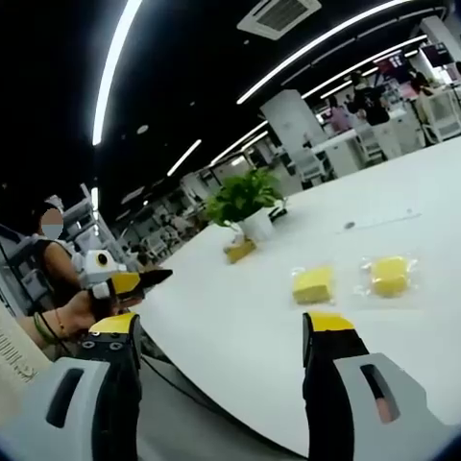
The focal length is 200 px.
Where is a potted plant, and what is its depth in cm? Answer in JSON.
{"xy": [243, 197], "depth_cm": 85.0}
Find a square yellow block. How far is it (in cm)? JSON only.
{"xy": [311, 283], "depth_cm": 39.0}
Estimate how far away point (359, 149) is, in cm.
250.2
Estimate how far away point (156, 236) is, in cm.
546.9
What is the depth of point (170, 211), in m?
5.522
